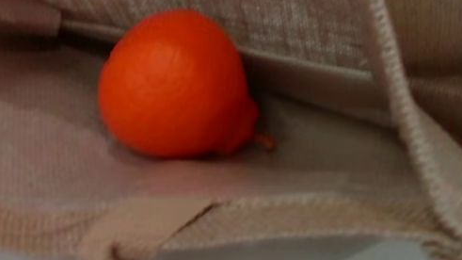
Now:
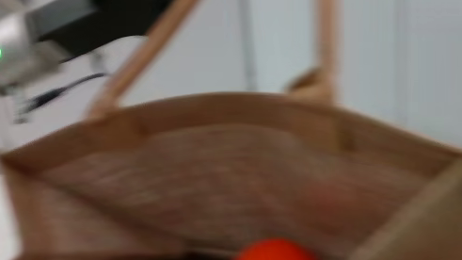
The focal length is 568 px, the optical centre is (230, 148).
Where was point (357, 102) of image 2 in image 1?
out of view
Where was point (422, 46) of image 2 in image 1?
out of view
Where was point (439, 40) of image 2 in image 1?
out of view
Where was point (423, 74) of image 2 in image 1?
out of view
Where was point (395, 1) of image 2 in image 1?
out of view
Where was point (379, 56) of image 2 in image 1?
out of view
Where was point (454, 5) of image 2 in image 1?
out of view
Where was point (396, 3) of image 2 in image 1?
out of view
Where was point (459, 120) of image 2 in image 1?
out of view
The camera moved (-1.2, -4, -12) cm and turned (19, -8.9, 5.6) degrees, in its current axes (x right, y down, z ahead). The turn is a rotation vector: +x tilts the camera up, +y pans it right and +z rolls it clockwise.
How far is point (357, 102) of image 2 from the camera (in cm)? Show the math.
Match in image 1: out of view, so can't triangulate
Depth by eye: about 68.1 cm
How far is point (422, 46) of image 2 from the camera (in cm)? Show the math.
Match in image 1: out of view, so can't triangulate
Depth by eye: about 55.2 cm
